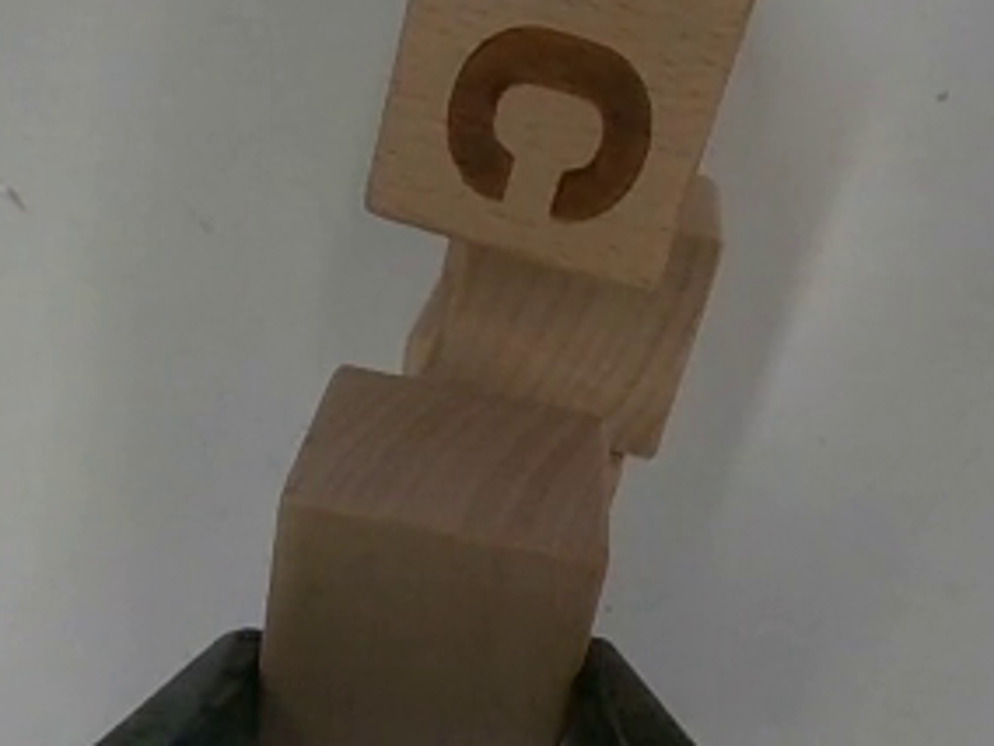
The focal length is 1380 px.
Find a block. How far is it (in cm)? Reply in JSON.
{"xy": [572, 12], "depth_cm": 12.1}
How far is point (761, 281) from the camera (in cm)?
23.6
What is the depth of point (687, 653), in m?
0.272
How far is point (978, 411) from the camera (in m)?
0.241
